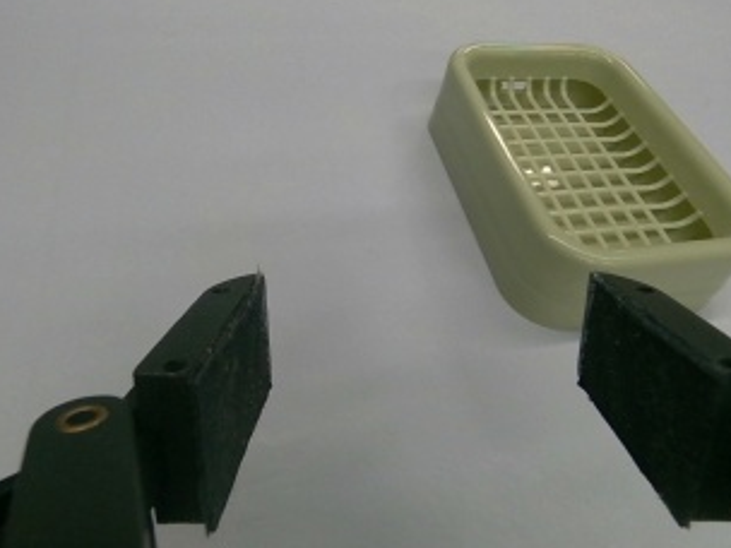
Check which of point (426,70) and point (479,349) is farther from the camera.
A: point (479,349)
B: point (426,70)
B
Depth check: which is nearer the camera, point (383,481) or point (268,118)?
A: point (383,481)
B: point (268,118)
A
Is point (494,328) less than 7 cm away from where the picture was taken?
A: Yes
B: No
B
